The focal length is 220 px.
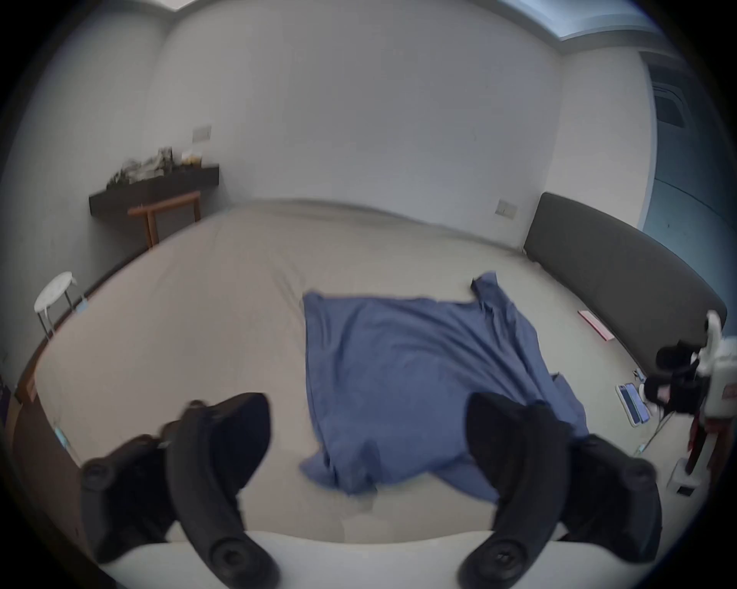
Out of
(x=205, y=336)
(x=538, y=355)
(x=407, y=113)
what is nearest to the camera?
(x=205, y=336)

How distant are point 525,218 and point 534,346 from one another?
1.359 metres

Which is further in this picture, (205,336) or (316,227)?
(316,227)

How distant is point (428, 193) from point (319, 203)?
2.234 feet

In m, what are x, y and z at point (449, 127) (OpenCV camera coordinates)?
(0.488, -1.017, 1.001)

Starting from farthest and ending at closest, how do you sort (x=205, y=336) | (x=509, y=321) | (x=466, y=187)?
1. (x=466, y=187)
2. (x=509, y=321)
3. (x=205, y=336)

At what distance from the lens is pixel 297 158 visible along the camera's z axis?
1112mm

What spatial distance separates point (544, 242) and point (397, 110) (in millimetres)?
1259

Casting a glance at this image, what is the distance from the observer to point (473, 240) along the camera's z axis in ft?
4.015

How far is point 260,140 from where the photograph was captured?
1.024 meters

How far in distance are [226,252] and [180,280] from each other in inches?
7.35

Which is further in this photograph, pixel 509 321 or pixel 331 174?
pixel 331 174

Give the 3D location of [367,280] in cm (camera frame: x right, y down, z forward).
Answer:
(-0.4, -3.9, 57.7)

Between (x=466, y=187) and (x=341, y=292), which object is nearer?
(x=341, y=292)

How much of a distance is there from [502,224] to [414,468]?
1611 millimetres

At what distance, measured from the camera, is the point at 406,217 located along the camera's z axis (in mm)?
1330

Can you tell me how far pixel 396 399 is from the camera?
0.297 m

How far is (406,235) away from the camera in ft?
3.247

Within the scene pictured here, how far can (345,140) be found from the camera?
41.96 inches

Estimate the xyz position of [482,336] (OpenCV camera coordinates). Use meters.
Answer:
(0.251, 0.091, 0.436)

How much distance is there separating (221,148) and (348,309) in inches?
58.47

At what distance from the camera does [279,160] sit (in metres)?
1.112

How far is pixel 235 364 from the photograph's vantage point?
0.952 feet
